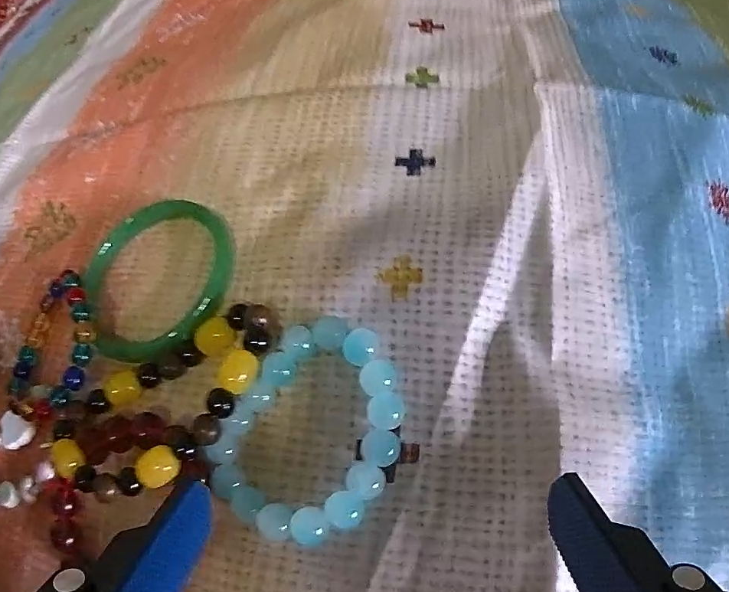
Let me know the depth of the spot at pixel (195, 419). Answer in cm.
Around 13.7 cm.
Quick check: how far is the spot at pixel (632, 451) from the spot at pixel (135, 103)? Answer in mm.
About 308 mm apart.
